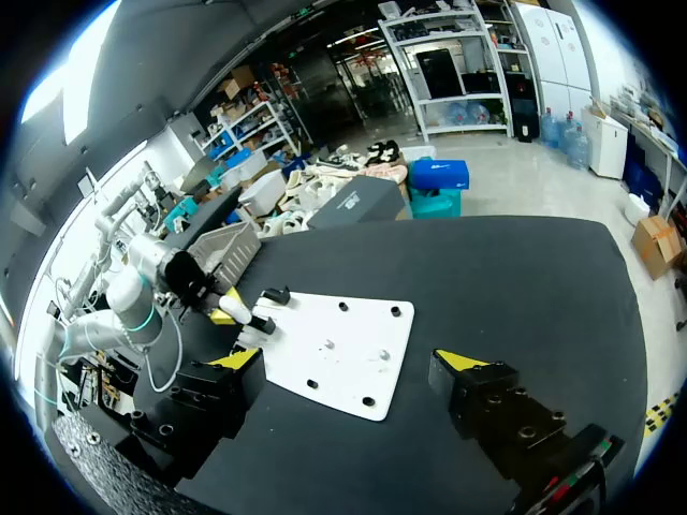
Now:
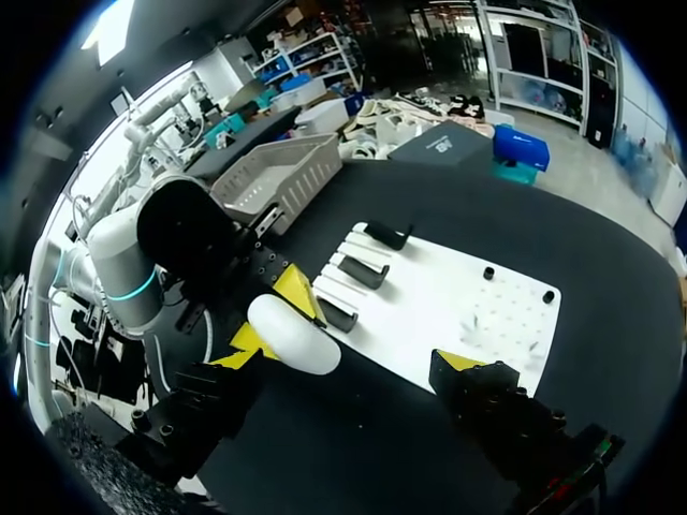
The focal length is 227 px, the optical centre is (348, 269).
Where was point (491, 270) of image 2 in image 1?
[342, 304]
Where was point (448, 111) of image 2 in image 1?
[365, 163]
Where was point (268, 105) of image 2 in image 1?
[218, 183]
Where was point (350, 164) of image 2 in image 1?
[266, 243]
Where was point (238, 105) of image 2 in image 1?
[192, 185]
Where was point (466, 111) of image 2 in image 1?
[381, 157]
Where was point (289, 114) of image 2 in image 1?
[232, 194]
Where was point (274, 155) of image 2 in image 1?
[214, 241]
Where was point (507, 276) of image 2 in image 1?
[355, 304]
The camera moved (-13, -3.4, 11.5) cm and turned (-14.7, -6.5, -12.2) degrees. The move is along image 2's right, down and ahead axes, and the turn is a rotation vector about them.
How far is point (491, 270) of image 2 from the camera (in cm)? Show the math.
In image 1: (342, 304)
Lens distortion: too large to triangulate
Depth by eye ≈ 21.4 cm
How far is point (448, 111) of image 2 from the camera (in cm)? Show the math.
In image 1: (365, 163)
Lens distortion: too large to triangulate
Depth by eye ≈ 86.4 cm
